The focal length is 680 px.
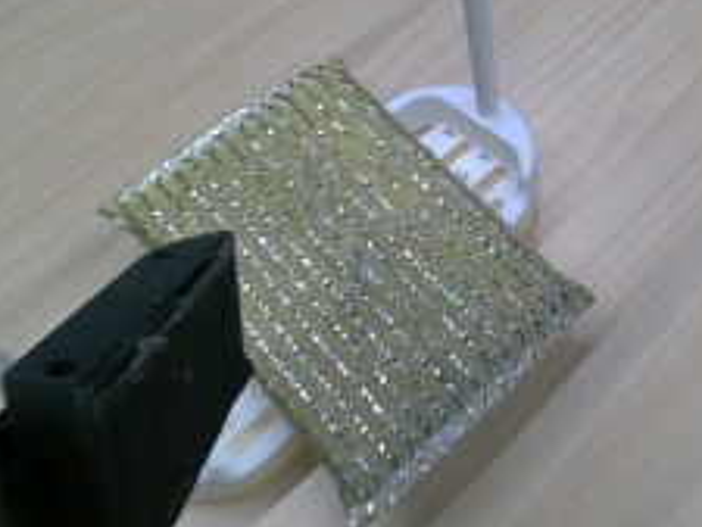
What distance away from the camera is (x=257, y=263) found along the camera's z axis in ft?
0.697

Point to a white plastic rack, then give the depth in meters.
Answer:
[482,148], 0.241 meters

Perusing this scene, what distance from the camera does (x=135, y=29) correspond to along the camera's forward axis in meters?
0.338

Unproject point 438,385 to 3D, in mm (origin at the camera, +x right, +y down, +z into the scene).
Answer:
(25, 34, 189)

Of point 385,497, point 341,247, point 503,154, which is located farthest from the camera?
point 503,154

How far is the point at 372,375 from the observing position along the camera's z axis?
0.192m

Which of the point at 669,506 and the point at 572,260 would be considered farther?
the point at 572,260

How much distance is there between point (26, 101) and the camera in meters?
0.329

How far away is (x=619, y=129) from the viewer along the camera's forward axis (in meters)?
0.247

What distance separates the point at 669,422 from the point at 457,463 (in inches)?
2.56

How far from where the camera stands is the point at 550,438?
20.1cm

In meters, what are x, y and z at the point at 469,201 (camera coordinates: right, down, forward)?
(0.038, -0.020, 0.212)

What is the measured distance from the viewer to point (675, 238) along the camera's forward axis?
0.722ft

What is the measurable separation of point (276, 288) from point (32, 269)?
0.122 m

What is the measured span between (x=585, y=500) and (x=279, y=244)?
11.8 centimetres

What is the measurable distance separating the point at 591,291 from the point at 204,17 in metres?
0.232

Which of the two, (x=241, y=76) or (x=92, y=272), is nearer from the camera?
(x=92, y=272)

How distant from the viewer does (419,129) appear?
25.3 cm
